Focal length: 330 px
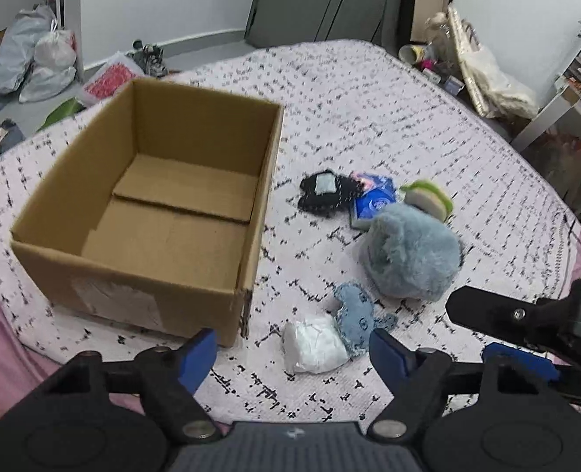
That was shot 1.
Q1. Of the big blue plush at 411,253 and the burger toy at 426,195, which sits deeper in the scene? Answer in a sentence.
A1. That's the burger toy.

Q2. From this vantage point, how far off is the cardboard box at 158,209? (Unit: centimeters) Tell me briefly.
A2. About 28.7 cm from the camera.

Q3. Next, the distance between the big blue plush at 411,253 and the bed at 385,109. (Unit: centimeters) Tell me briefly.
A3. 35.5 cm

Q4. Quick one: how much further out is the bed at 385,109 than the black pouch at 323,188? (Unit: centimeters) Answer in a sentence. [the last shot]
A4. The gap is 16.9 cm.

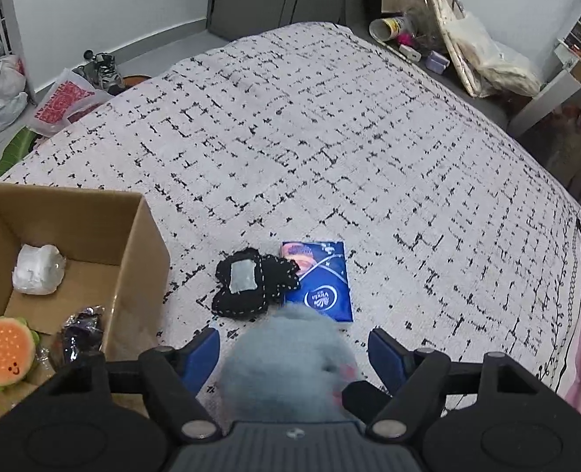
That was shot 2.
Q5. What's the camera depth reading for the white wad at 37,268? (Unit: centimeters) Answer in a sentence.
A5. The depth is 19.4 cm.

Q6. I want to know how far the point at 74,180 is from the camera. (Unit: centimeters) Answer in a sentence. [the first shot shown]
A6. I'd say 20.7 cm.

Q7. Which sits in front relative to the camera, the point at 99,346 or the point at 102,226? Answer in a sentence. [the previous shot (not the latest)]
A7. I'd say the point at 99,346.

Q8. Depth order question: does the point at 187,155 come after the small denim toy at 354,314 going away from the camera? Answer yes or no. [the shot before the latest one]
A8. Yes.

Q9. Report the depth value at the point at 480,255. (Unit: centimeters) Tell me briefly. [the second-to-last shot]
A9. Somewhere near 34.7 cm.

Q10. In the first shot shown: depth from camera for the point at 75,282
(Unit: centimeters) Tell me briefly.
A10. Looks like 16.2 cm.

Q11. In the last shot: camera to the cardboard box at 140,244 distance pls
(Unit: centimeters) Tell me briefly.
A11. Roughly 17.0 cm from the viewpoint.

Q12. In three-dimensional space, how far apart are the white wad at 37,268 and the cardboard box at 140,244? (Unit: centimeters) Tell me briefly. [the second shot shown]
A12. Just about 11.4 cm.

